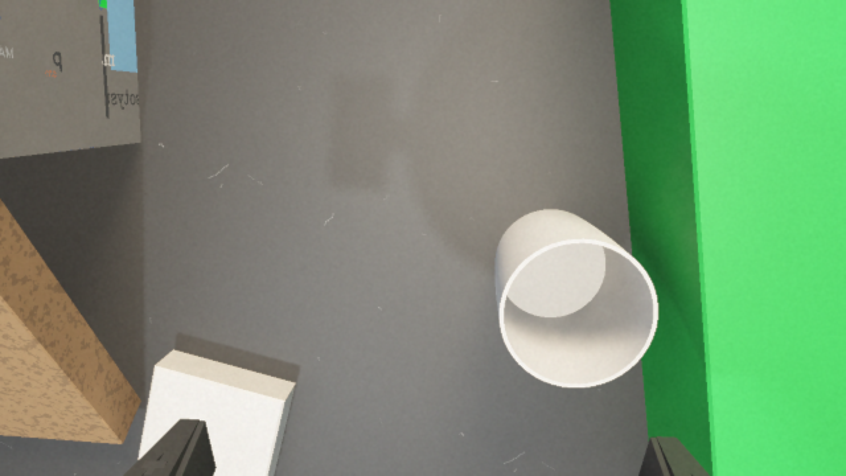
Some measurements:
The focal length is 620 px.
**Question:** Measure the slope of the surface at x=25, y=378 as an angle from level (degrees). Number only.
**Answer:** 35

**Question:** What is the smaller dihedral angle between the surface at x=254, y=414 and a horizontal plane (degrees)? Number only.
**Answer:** 0

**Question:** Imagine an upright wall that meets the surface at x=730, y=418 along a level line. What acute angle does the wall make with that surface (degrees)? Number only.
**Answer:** 90

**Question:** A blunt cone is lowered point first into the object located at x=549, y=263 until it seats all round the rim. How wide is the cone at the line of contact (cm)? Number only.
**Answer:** 4

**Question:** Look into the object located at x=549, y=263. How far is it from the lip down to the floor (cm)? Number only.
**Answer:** 5

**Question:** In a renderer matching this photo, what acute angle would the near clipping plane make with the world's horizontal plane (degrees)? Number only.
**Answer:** 13

